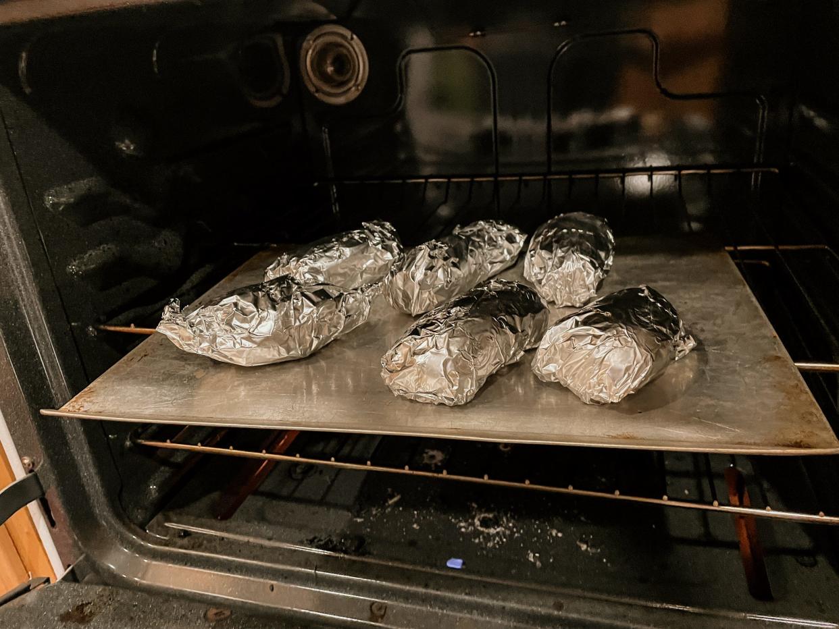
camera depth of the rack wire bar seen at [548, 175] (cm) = 87.0
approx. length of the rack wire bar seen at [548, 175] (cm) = 49.8
